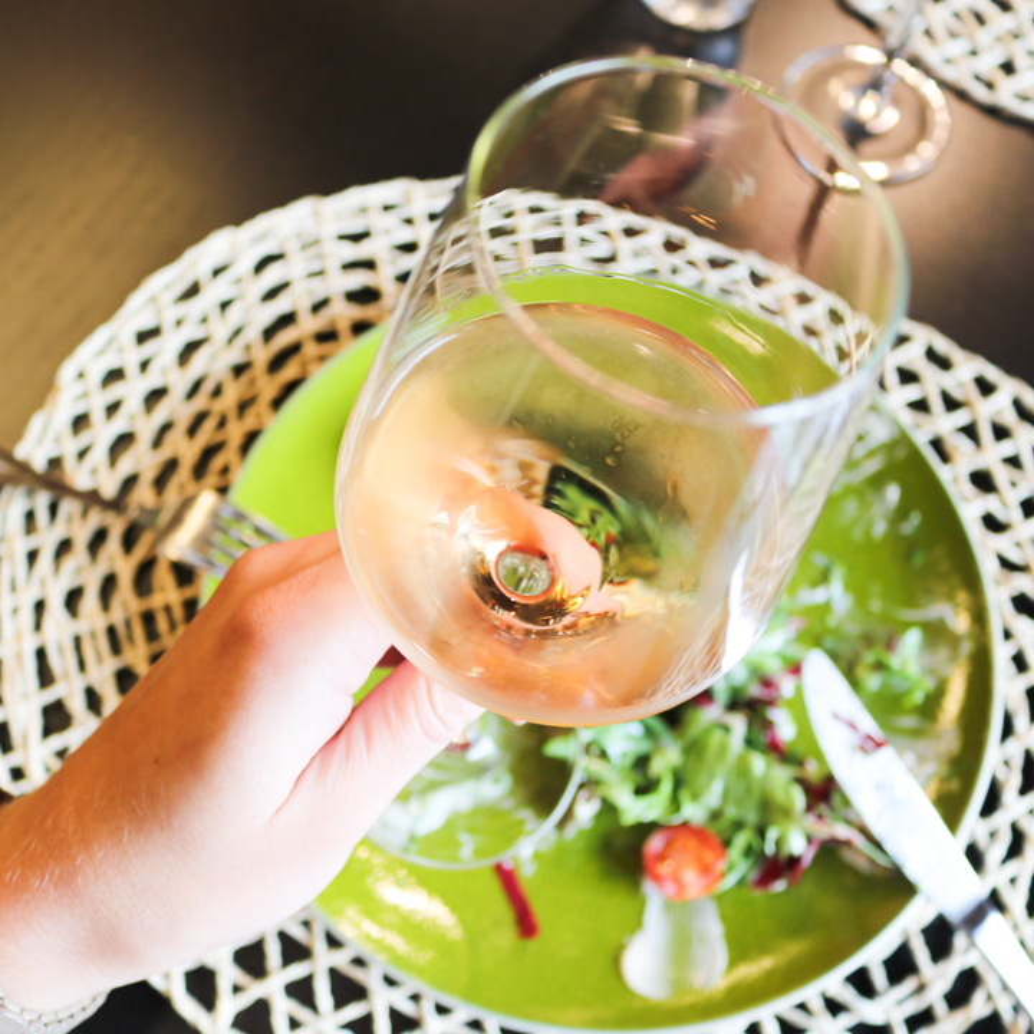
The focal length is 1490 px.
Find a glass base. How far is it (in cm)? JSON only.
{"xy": [480, 799], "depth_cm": 43.0}
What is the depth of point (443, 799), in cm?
42.9
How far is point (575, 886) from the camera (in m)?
0.410
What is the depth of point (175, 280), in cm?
47.0
